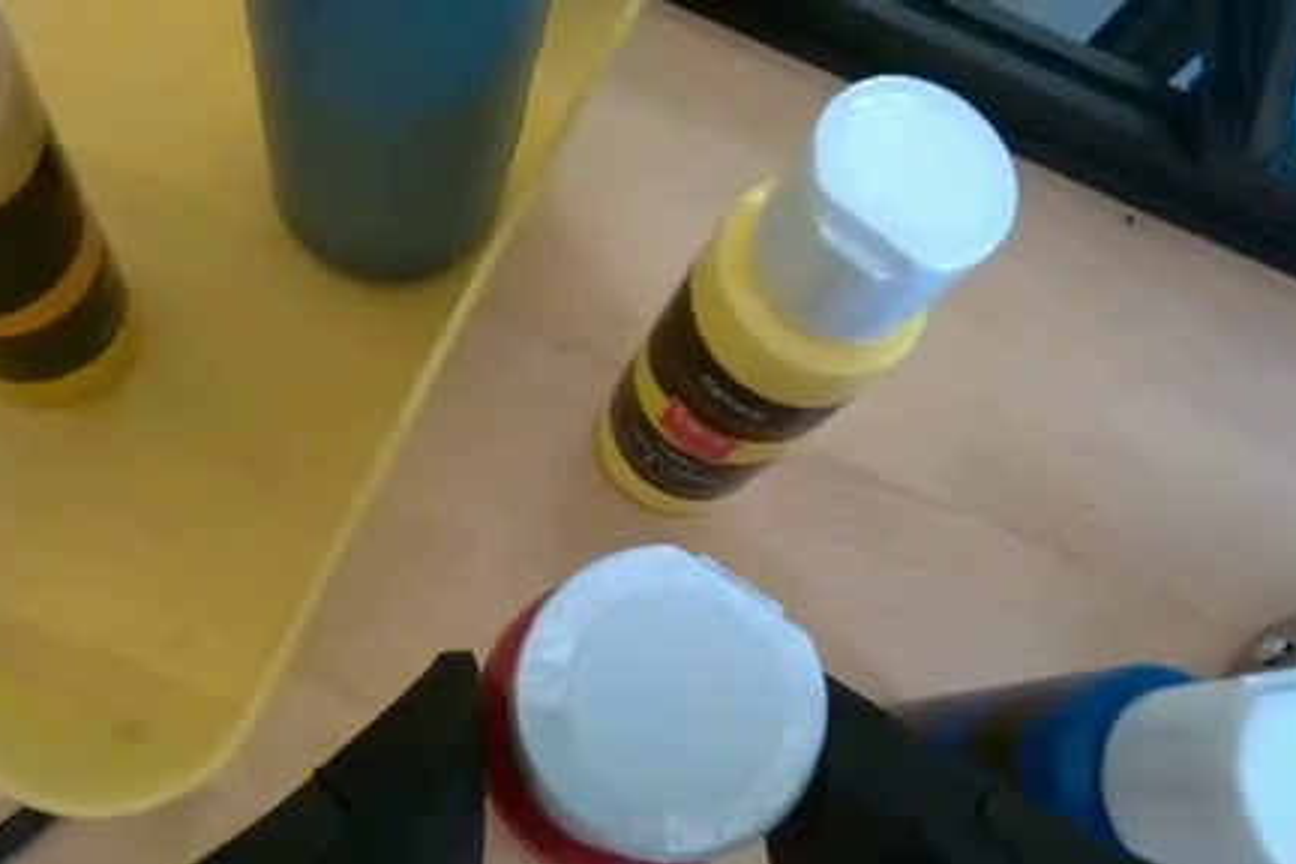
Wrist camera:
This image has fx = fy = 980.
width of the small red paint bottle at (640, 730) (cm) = 3.3
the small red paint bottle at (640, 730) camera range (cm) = 8.2
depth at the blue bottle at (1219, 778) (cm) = 11.0
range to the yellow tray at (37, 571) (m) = 0.183
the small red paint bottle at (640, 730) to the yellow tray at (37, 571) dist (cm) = 14.4
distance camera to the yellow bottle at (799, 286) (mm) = 128
